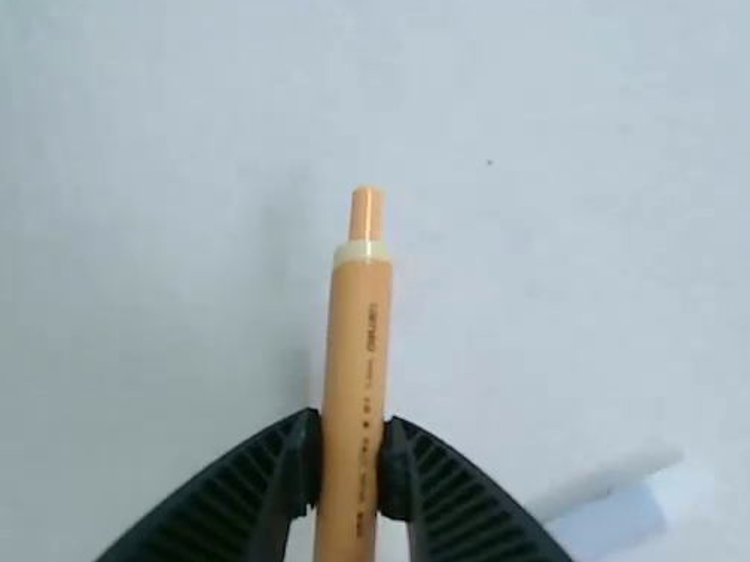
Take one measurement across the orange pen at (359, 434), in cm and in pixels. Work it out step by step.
Physical size ≈ 1.2 cm
Endpoints: (321, 433), (382, 436)
Size in the image = √((382 - 321)² + (436 - 433)²) = 61 px
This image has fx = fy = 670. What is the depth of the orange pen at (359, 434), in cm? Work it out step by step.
Depth = focal length · physical size / size in the image = 670 · 1.2 / 61 = 13.2 cm
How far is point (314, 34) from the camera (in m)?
0.148
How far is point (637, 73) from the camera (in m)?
0.152
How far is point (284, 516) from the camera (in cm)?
11.3
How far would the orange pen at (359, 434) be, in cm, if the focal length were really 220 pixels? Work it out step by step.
Depth = focal length · physical size / size in the image = 220 · 1.2 / 61 = 4.3 cm
